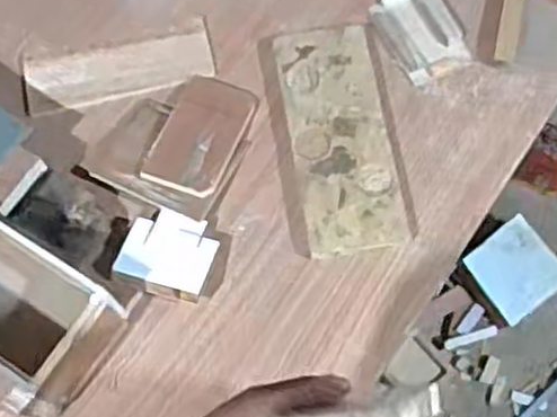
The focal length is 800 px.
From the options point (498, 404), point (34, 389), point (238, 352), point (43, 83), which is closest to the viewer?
point (34, 389)

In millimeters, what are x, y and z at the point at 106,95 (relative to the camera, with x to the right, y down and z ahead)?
(-176, -116, 823)

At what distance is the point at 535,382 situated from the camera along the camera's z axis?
141.9 centimetres

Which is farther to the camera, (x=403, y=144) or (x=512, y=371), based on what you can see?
(x=512, y=371)

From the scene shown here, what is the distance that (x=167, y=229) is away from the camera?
734 millimetres

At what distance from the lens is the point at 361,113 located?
0.78 metres

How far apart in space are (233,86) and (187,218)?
16.0cm

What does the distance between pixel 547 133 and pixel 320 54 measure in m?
0.71

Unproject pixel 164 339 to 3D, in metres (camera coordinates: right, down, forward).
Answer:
(-0.103, 0.118, 0.718)

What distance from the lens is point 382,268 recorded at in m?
0.73

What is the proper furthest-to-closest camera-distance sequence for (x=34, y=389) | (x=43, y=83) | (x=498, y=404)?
(x=498, y=404) → (x=43, y=83) → (x=34, y=389)

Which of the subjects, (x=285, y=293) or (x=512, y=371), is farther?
(x=512, y=371)

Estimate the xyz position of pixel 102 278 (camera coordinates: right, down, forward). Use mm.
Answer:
(-162, 65, 737)

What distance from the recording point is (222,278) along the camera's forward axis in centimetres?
74.1

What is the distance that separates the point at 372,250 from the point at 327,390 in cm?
32.4

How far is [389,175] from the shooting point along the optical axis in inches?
29.66

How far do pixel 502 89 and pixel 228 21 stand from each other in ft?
0.97

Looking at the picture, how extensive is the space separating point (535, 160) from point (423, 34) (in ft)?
2.15

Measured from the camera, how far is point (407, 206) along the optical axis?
75.5 cm

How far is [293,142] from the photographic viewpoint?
778 millimetres

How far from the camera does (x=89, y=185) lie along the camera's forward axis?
775 mm

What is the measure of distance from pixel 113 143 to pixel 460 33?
1.232ft

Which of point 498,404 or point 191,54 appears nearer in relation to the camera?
point 191,54
